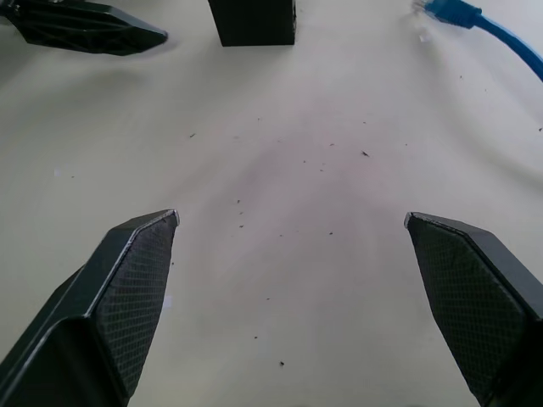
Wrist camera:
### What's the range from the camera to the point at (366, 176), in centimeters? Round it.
15 centimetres.

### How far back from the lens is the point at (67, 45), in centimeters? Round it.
21 centimetres.

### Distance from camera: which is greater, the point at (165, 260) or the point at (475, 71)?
The point at (475, 71).

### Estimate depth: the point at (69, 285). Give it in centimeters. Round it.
6 centimetres.

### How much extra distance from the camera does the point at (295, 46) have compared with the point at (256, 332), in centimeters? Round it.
8 centimetres.

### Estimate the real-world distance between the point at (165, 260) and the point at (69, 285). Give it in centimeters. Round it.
3 centimetres.

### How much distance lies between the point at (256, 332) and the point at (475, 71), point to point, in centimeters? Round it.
16 centimetres.

